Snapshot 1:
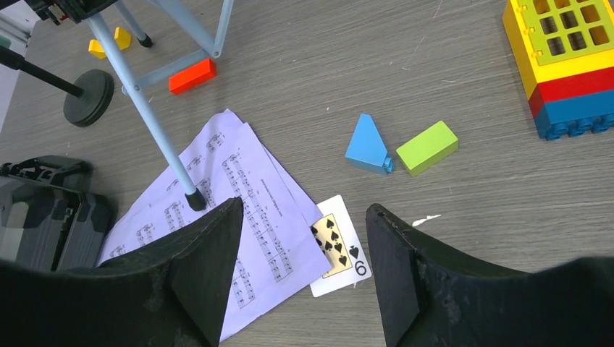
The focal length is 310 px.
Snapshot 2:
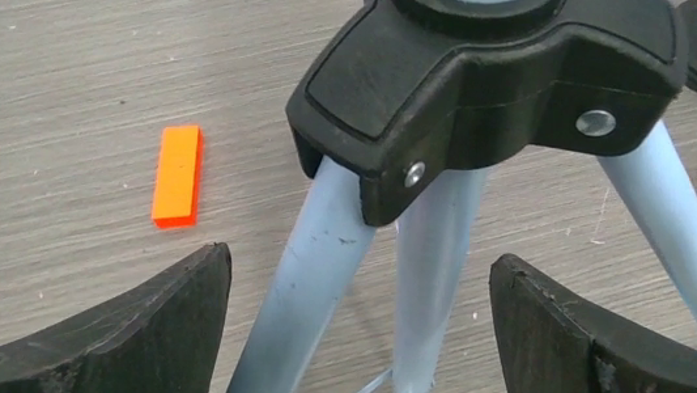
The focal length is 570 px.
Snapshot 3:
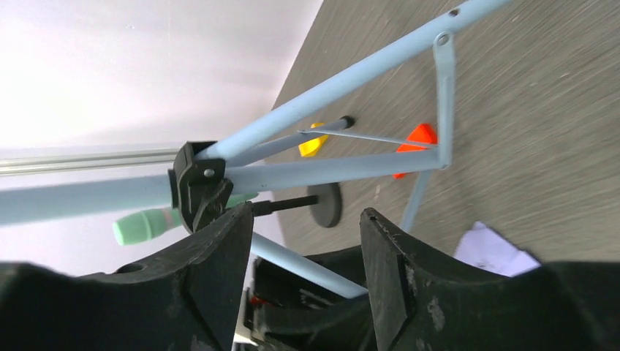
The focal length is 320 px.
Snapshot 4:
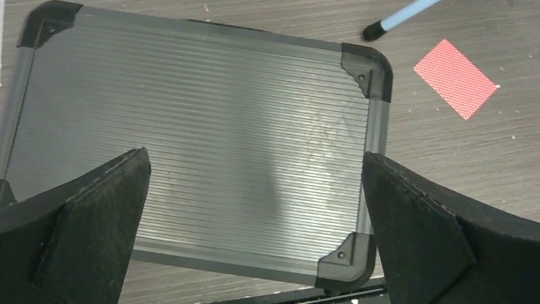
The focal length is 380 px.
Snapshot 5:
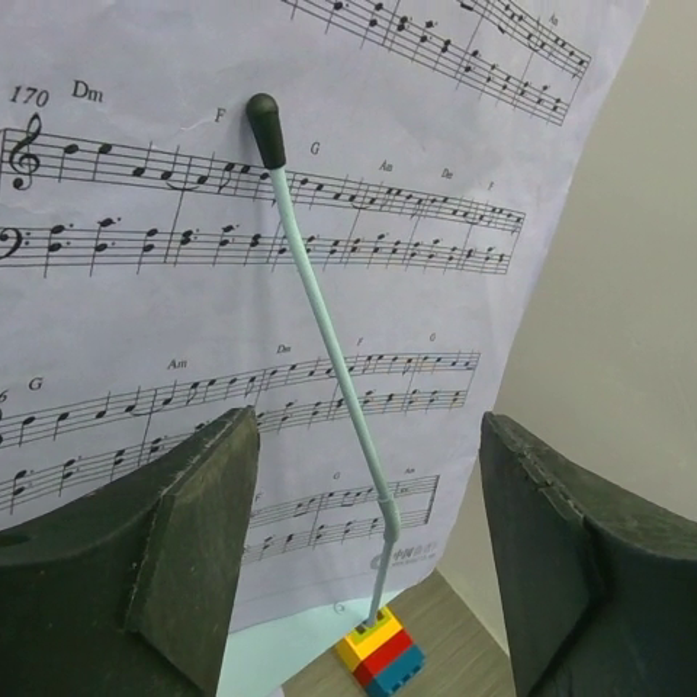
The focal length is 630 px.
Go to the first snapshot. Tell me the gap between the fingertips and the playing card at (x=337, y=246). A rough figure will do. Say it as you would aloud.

eighteen centimetres

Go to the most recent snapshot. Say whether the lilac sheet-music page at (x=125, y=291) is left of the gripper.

yes

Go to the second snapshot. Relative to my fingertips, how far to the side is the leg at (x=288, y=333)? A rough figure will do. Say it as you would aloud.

left one centimetre

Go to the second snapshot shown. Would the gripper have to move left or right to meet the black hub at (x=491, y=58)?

right

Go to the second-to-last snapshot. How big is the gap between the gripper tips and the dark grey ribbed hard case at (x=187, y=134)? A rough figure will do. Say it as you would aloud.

eighteen centimetres

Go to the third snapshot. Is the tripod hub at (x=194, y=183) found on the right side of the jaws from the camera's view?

no

